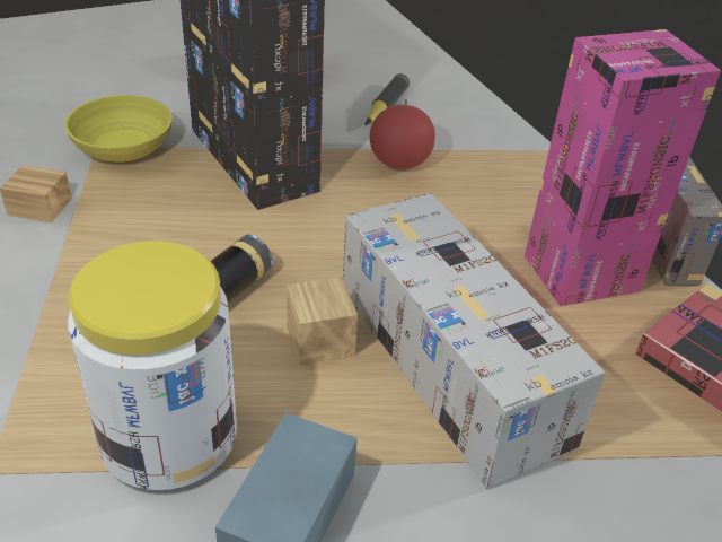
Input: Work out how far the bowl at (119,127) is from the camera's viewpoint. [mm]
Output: 780
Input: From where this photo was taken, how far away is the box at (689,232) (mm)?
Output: 617
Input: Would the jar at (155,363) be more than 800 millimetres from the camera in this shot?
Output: No
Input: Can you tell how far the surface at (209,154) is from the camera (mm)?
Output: 764
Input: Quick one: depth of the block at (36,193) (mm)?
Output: 657
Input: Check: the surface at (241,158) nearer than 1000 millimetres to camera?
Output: Yes
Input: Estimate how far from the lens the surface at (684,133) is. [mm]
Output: 547
